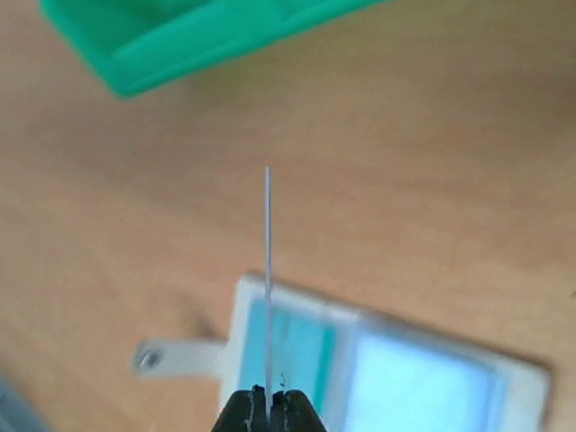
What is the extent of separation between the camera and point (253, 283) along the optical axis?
0.290m

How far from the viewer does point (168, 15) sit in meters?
0.338

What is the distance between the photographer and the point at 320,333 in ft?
0.846

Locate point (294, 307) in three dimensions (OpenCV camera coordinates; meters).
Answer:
(0.003, 0.046, 0.270)

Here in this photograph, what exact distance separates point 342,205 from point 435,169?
0.048 m

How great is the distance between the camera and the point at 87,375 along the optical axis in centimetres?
39.0

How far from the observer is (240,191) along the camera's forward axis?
30.0cm

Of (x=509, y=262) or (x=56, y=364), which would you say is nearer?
(x=509, y=262)

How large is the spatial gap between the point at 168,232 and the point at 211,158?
58 millimetres

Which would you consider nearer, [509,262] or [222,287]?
[509,262]

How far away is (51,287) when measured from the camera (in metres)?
0.426

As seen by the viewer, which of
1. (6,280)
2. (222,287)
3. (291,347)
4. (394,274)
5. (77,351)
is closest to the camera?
(394,274)

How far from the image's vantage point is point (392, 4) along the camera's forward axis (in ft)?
0.804

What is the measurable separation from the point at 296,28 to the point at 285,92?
0.047 m

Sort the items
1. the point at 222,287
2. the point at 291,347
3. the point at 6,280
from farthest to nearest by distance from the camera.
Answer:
the point at 6,280, the point at 222,287, the point at 291,347

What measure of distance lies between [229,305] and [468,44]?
178 mm

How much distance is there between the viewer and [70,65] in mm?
416

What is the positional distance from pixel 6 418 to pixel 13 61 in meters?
0.319

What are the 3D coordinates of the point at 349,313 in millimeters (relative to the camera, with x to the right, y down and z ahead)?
(28, 45, 252)

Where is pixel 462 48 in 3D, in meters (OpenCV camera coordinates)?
(0.072, -0.069, 0.225)

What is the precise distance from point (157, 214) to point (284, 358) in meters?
0.133

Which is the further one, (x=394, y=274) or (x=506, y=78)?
(x=394, y=274)

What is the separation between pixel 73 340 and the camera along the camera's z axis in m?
0.404
